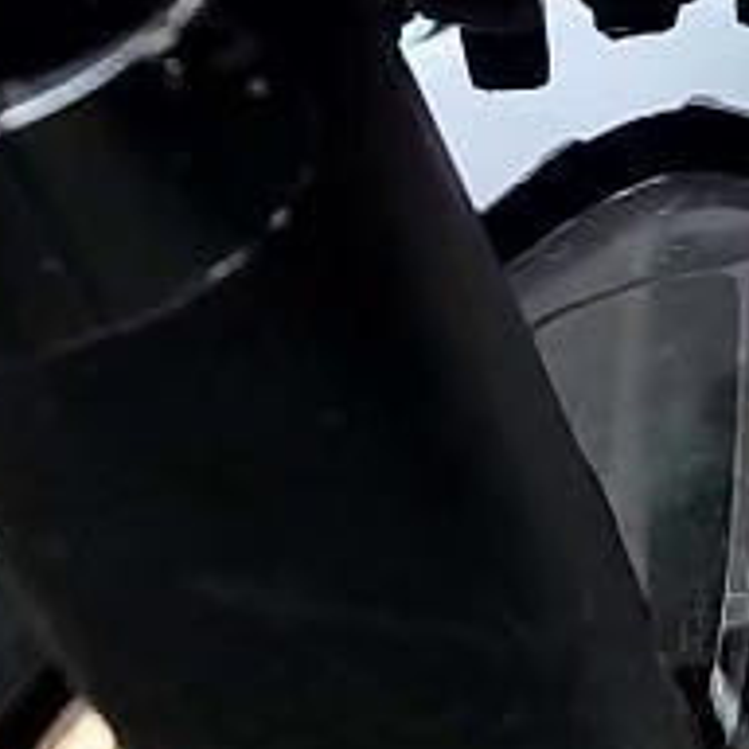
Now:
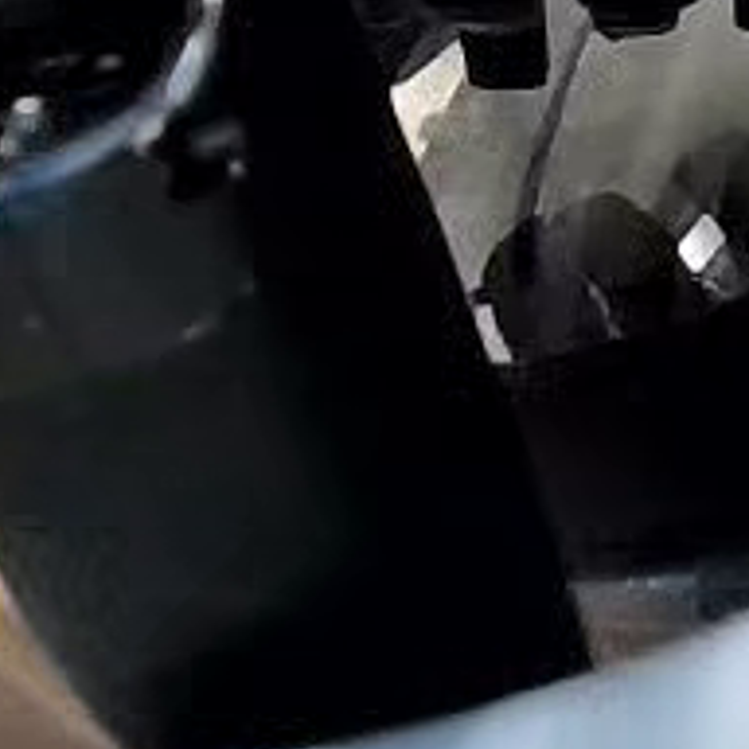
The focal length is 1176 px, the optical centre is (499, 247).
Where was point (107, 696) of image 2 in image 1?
on the gripper
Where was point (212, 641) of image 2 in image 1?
on the gripper
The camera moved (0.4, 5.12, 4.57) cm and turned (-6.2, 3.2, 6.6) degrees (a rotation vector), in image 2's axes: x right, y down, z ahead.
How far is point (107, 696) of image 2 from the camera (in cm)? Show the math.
Match in image 1: it moves with the camera, so can't triangulate
Depth by eye ≈ 7.4 cm
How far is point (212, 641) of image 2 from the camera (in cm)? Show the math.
Match in image 1: it moves with the camera, so can't triangulate
Depth by eye ≈ 7.1 cm
